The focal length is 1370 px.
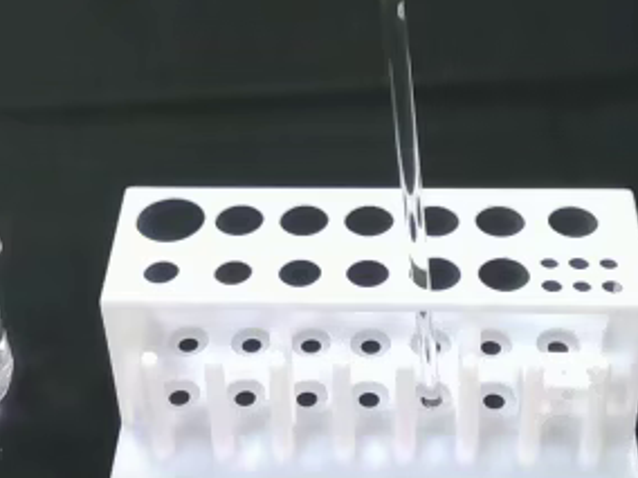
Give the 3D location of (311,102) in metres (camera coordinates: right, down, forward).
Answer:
(-0.005, -0.081, 0.802)

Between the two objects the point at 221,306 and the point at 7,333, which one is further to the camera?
the point at 7,333

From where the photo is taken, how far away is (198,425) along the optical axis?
2.006 feet

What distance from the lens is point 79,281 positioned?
0.70 metres

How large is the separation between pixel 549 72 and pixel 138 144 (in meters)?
0.25

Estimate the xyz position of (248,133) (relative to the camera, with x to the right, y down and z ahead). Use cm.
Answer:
(-4.1, -6.1, 78.4)

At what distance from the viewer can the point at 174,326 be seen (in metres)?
0.58

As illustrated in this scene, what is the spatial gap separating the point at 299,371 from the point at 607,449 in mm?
138

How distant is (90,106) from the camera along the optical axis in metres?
0.81

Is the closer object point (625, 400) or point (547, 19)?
point (625, 400)

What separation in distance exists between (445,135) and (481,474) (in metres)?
0.23

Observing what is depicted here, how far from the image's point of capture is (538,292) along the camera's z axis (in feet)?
1.86

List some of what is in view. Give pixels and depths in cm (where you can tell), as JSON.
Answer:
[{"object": "thin clear glass rod", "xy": [403, 138]}, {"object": "white test tube rack", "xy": [378, 339], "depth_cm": 60.1}]

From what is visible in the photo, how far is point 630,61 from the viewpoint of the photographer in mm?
819

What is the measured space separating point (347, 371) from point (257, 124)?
0.23 meters

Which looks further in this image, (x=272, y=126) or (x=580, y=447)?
(x=272, y=126)

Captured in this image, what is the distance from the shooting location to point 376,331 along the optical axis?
23.18 inches

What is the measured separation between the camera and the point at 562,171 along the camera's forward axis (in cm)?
75.0
